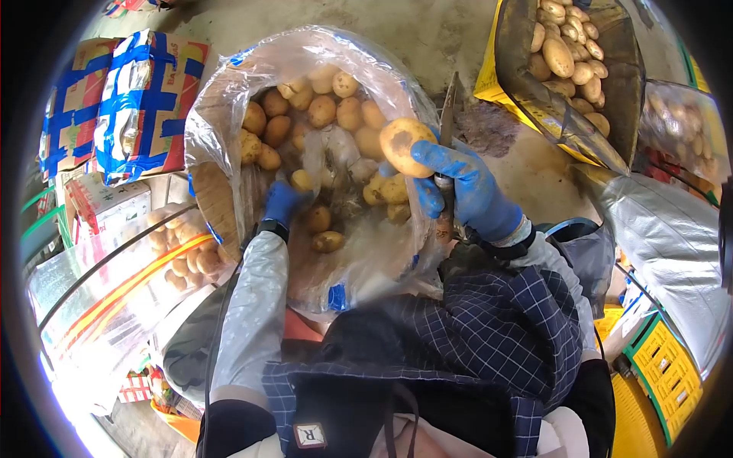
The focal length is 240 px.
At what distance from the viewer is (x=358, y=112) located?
46.1 cm

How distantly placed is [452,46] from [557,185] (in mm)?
485

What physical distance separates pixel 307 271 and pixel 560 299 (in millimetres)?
456

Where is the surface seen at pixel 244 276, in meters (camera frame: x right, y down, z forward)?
(-0.204, 0.061, 0.311)

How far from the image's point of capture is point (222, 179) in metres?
0.384

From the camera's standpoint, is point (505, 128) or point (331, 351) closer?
point (331, 351)

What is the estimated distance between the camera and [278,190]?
45.1 centimetres

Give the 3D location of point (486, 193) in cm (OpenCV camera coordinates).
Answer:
(10.6, -4.2, 21.5)

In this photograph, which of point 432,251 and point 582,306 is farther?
point 432,251

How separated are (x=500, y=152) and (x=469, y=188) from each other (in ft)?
1.320

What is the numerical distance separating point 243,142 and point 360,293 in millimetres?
386

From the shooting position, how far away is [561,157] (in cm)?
48.8

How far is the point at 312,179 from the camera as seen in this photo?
50.5cm

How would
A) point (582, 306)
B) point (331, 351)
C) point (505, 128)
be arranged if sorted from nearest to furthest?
point (582, 306) < point (331, 351) < point (505, 128)

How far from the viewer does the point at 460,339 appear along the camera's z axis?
0.205m

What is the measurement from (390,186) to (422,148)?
26.0 centimetres

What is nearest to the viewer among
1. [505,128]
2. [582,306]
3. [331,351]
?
[582,306]

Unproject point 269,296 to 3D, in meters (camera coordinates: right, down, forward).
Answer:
(-0.159, 0.087, 0.306)

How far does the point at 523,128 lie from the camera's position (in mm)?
475

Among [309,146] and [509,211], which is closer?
[509,211]

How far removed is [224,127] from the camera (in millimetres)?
344

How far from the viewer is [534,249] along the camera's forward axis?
0.243m

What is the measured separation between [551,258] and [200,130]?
0.575 meters
